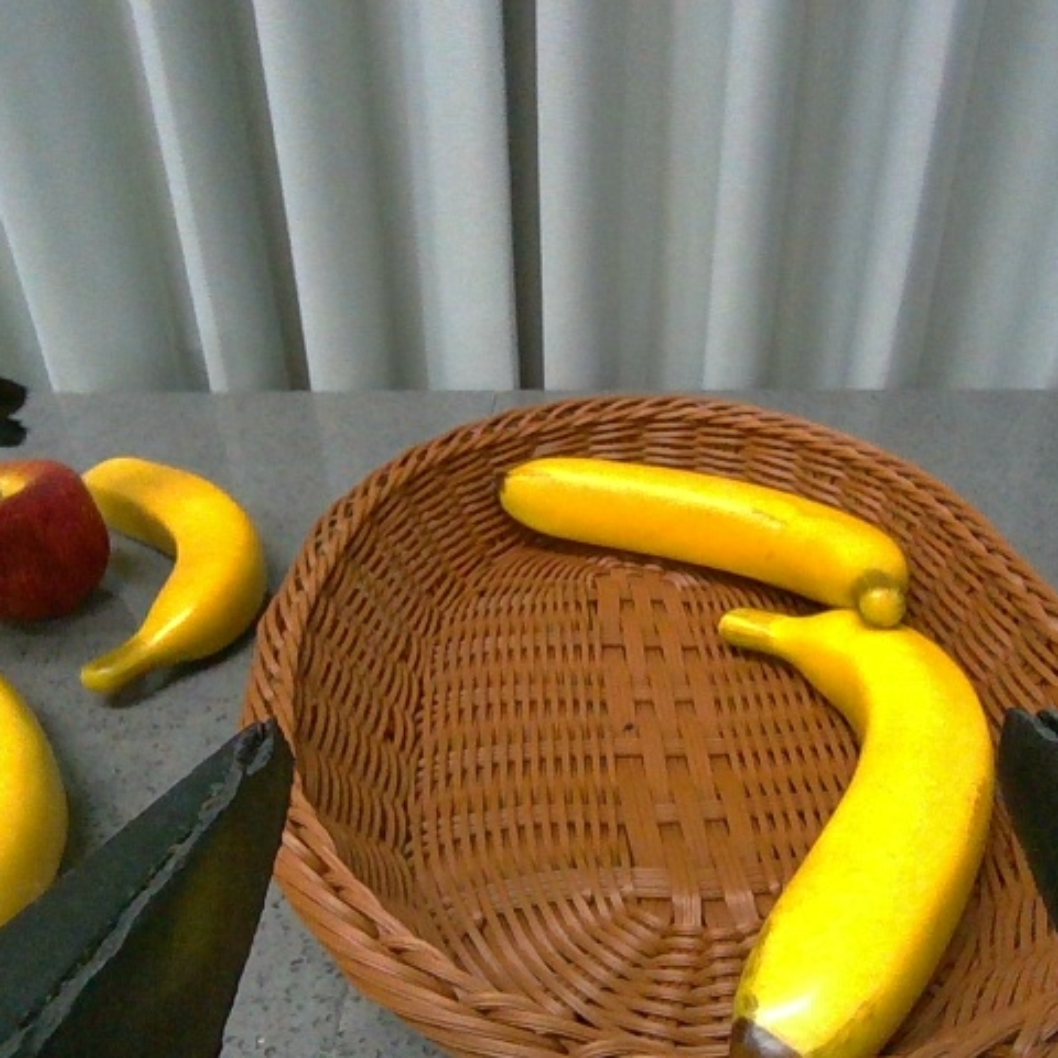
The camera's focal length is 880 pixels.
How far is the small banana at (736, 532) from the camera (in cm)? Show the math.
Real size ≈ 17.5 cm
Opposite edges: (512, 469), (907, 580)
Size in the image = √((907 - 512)² + (580 - 469)²) = 410 px
Distance from the camera = focal length × real size / size in the image = 880 × 17.5 / 410 = 37.6 cm
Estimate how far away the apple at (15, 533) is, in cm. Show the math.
Real size ≈ 6.8 cm
Opposite edges: (15, 461), (15, 620)
Size in the image = 620 - 461 = 159 px
Distance from the camera = focal length × real size / size in the image = 880 × 6.8 / 159 = 37.6 cm
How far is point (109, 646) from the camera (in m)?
0.374
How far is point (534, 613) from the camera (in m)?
0.373
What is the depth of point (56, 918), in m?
0.068
